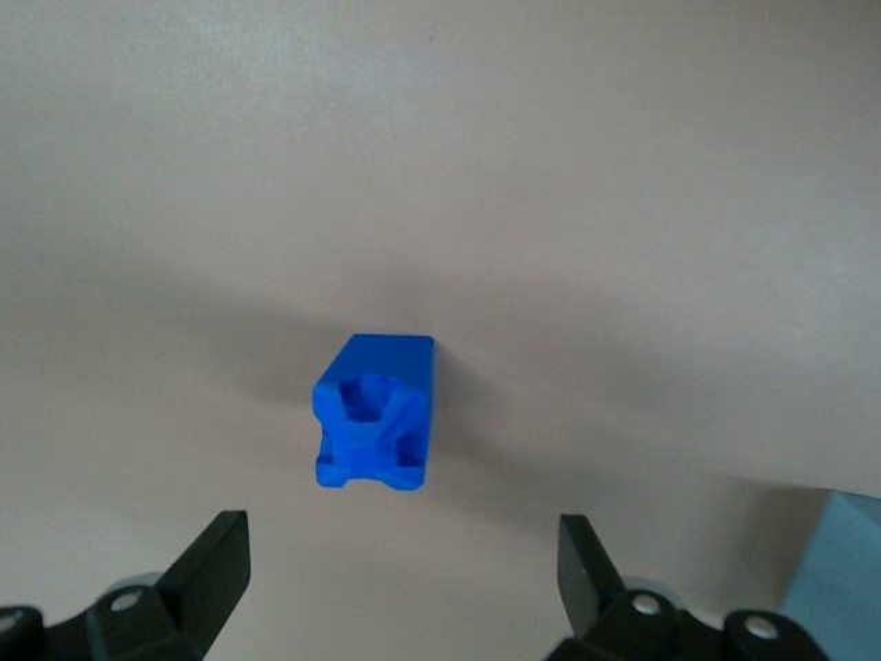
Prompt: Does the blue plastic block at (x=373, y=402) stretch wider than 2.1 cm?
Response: yep

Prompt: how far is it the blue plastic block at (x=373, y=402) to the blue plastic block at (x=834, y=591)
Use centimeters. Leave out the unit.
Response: 28.0

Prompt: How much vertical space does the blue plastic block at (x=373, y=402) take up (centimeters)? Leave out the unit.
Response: 8.8

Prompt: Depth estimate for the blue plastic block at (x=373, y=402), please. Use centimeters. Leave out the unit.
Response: 21.6

